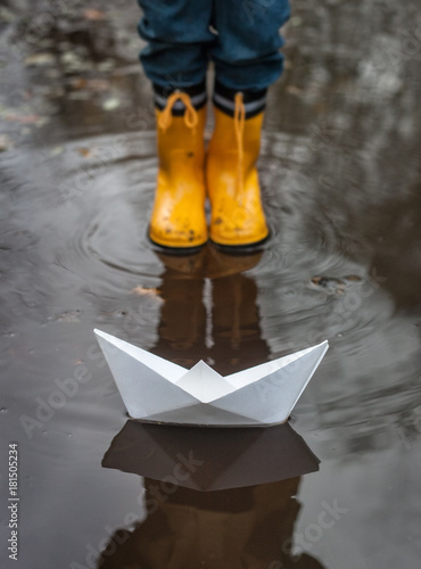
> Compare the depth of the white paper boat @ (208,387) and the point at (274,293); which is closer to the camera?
the white paper boat @ (208,387)
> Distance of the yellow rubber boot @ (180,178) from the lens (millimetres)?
around 1456 mm
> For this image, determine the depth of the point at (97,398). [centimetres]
around 119.9 cm
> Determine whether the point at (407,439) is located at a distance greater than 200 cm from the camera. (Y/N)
N
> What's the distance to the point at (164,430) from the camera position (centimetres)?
around 116.6 cm
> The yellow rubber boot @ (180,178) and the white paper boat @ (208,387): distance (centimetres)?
around 40.1 cm
